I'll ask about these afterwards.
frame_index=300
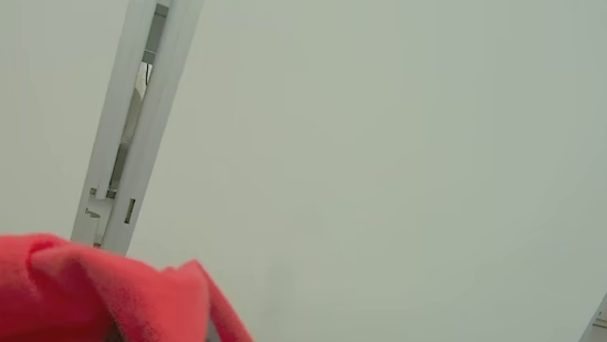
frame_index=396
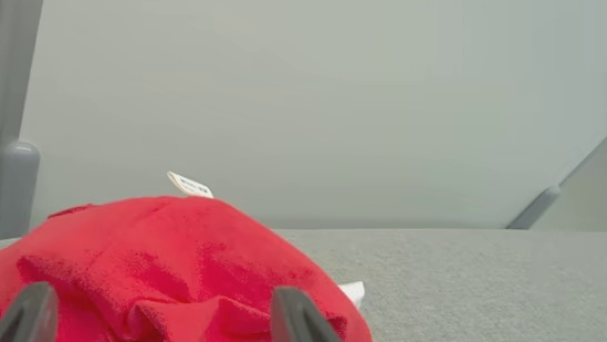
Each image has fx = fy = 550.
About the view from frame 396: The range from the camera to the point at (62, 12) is 46.8cm.
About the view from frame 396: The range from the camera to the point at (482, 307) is 43.4cm.
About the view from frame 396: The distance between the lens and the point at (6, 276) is 18.1cm.
